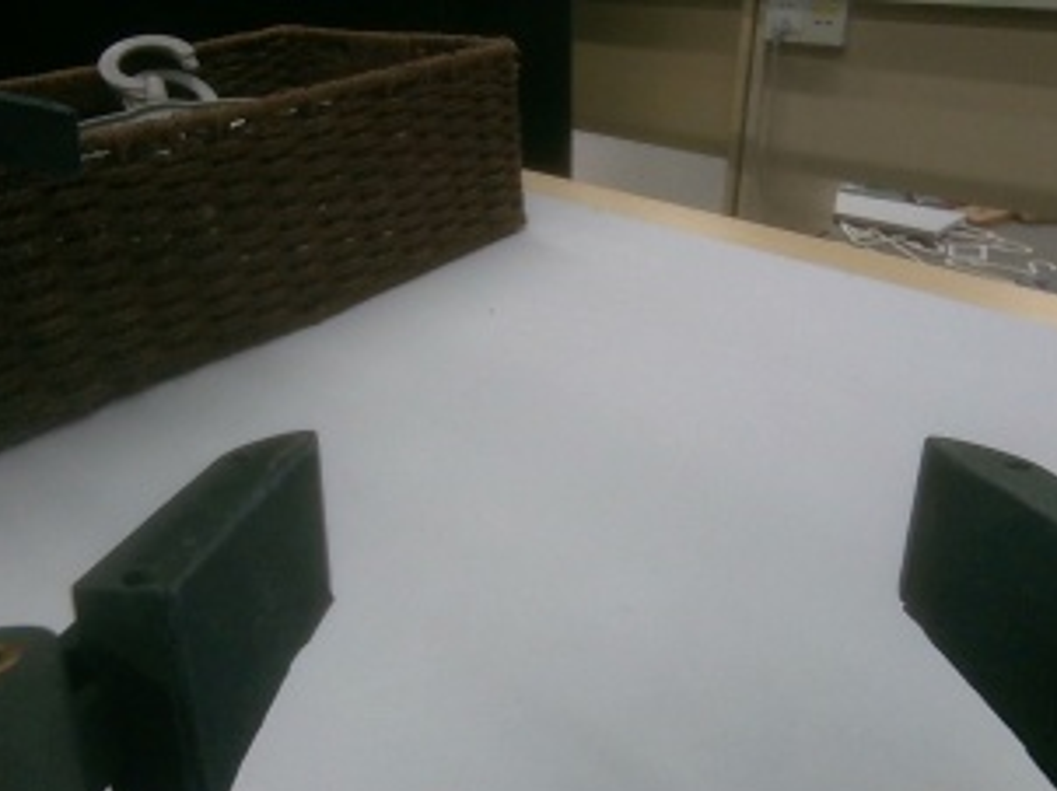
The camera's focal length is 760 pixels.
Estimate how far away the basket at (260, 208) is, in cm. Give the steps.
Real span ≈ 11.6 cm
Edge pixels: (130, 123), (228, 351)
Span in the image = √((228 - 130)² + (351 - 123)²) = 248 px
Distance from the camera = focal length × real span / span in the image = 760 × 11.6 / 248 = 35.5 cm
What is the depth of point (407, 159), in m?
0.45
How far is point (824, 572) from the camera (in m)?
0.27
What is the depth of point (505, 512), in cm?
29.7
